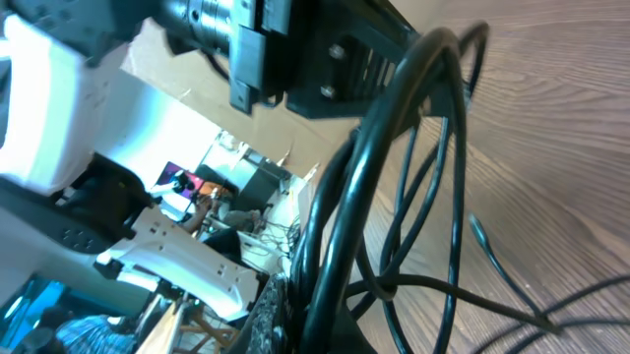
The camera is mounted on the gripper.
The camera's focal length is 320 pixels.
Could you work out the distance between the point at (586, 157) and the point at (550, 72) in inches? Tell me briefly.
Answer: It comes to 6.3 inches.
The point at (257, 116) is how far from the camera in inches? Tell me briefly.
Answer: 35.4 inches.
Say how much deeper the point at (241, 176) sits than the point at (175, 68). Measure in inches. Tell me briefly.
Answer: 93.2 inches, approximately.
